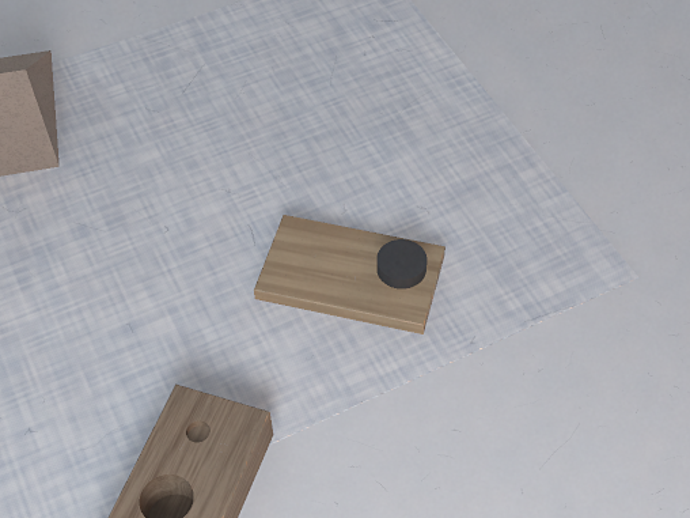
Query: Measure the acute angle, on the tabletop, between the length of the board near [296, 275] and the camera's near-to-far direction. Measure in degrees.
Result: 73
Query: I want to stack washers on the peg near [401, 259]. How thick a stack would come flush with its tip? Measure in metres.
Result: 0.008
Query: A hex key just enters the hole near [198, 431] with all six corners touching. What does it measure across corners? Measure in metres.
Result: 0.011
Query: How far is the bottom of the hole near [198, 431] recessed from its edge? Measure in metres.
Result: 0.004
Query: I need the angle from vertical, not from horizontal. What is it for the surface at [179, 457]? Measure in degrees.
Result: 90
